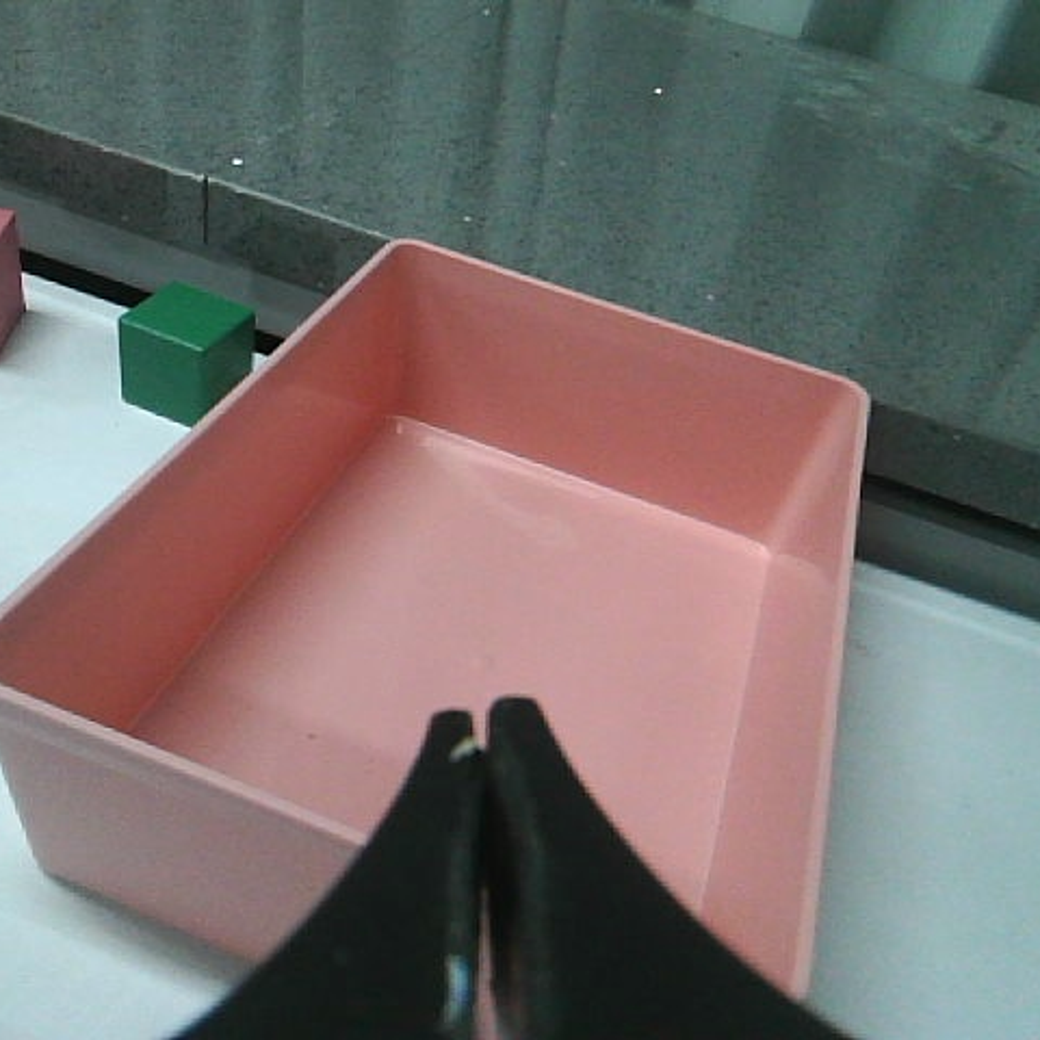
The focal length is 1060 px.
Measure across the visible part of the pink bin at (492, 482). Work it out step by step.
Physical size ≈ 25.7 cm
Opposite edges: (42, 570), (839, 651)
Size in the image = sqrt((839 - 42)^2 + (651 - 570)^2) = 801 px
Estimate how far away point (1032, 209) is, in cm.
76.3
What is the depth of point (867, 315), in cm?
57.8
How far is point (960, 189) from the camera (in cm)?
76.7
